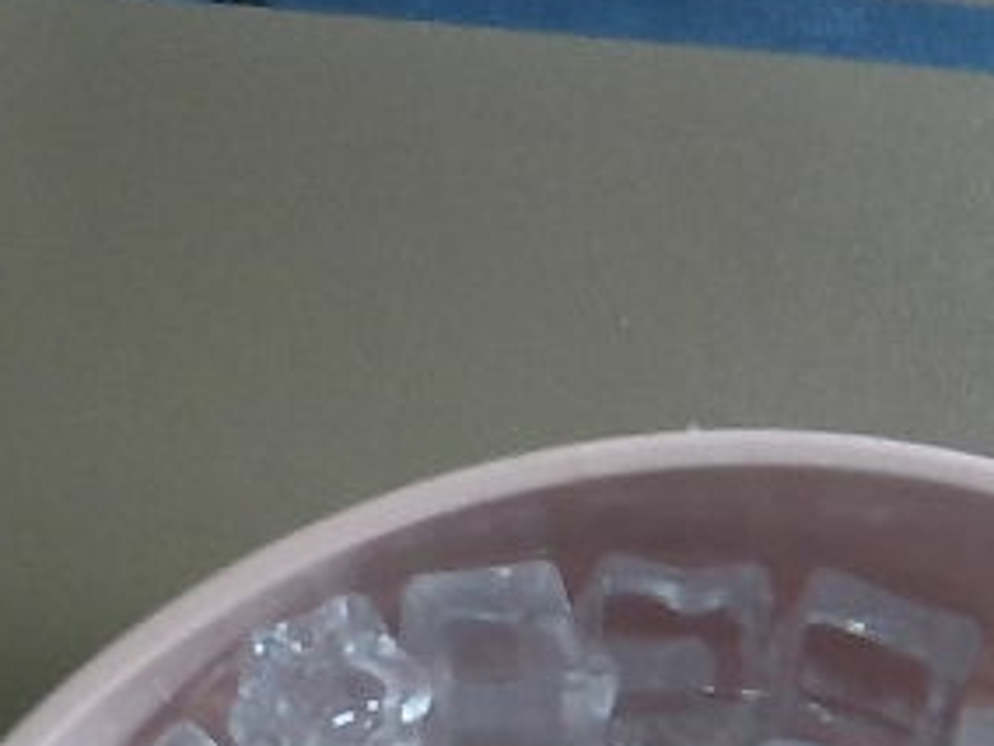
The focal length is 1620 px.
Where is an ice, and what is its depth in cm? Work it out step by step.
Location: (876, 663)
Edges: (780, 642), (958, 704)
Span in the image = √((958 - 780)² + (704 - 642)²) = 188 px
Actual span ≈ 2.4 cm
Depth = focal length × actual span / span in the image = 1620 × 2.4 / 188 = 20.7 cm
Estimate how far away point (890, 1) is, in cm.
25.0
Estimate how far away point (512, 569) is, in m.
0.208
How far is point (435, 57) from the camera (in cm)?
25.1
